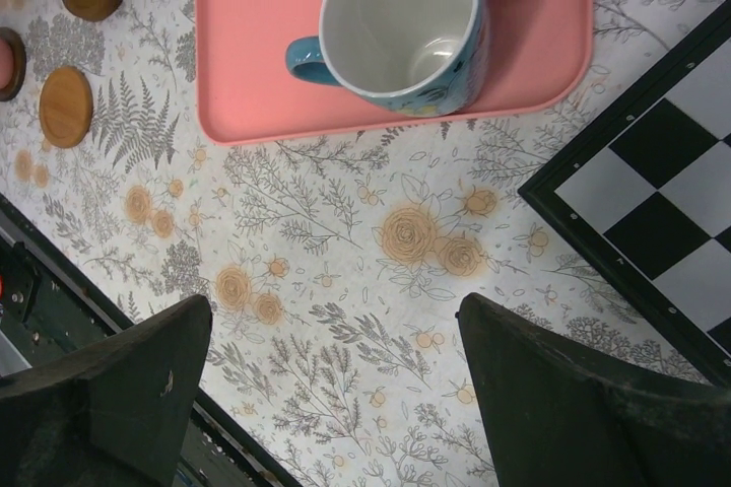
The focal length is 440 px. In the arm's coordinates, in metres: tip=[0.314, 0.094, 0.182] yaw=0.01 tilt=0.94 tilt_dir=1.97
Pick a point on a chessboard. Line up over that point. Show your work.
Chessboard: pixel (648, 192)
Spot straight below the gripper: (455, 266)
Gap right in the picture: about 0.109 m
Gap up in the picture: about 0.046 m
Picture right, in the arm's axes = (cos(yaw), sin(yaw)) = (cos(0.01), sin(0.01)) = (1.000, 0.010)
Picture up, in the arm's axes = (-sin(yaw), cos(yaw)) = (-0.010, 1.000)
Move = gap right * picture right + gap up * picture up = 0.109 * (1.000, 0.010) + 0.046 * (-0.010, 1.000) = (0.109, 0.047) m
New position = tip + move = (0.314, 0.094) + (0.109, 0.047) = (0.423, 0.141) m
Length of the move = sqrt(0.109^2 + 0.047^2) = 0.119 m
Lined up already (within 0.02 m)? 0.119 >= 0.02, so no
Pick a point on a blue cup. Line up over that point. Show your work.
Blue cup: pixel (397, 50)
Spot straight below the gripper: (455, 266)
Gap right in the picture: about -0.033 m
Gap up in the picture: about 0.146 m
Picture right, in the arm's axes = (cos(yaw), sin(yaw)) = (cos(0.01), sin(0.01)) = (1.000, 0.010)
Picture up, in the arm's axes = (-sin(yaw), cos(yaw)) = (-0.010, 1.000)
Move = gap right * picture right + gap up * picture up = -0.033 * (1.000, 0.010) + 0.146 * (-0.010, 1.000) = (-0.034, 0.146) m
New position = tip + move = (0.314, 0.094) + (-0.034, 0.146) = (0.280, 0.240) m
Length of the move = sqrt((-0.034)^2 + 0.146^2) = 0.150 m
Lined up already (within 0.02 m)? 0.150 >= 0.02, so no
